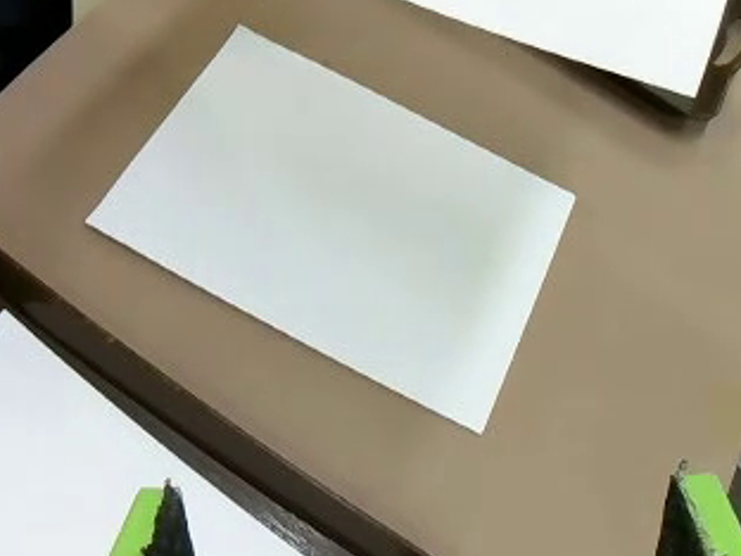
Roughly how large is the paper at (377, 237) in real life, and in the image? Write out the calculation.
True span ~ 29.8 cm
Endpoints: (161, 126), (528, 316)
Apparent span = sqrt((528 - 161)**2 + (316 - 126)**2) = 413 px
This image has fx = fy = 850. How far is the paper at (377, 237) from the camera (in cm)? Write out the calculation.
Depth = focal length * true span / apparent span = 850 * 29.8 / 413 = 61.3 cm
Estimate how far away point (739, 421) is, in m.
0.614
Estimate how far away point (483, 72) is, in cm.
69.9
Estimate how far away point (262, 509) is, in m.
0.490
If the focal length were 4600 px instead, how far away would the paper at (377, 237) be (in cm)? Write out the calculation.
Depth = focal length * true span / apparent span = 4600 * 29.8 / 413 = 331.9 cm
